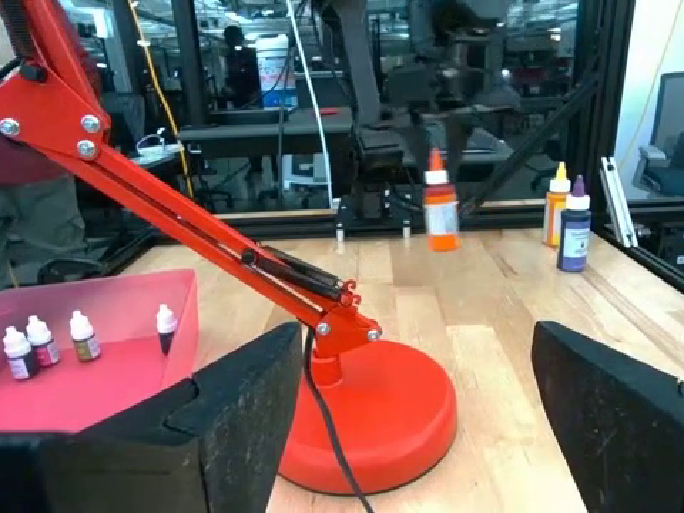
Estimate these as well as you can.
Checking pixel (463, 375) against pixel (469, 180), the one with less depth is pixel (463, 375).
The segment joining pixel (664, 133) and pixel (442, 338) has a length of 322.0cm.
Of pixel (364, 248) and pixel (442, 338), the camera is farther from pixel (364, 248).
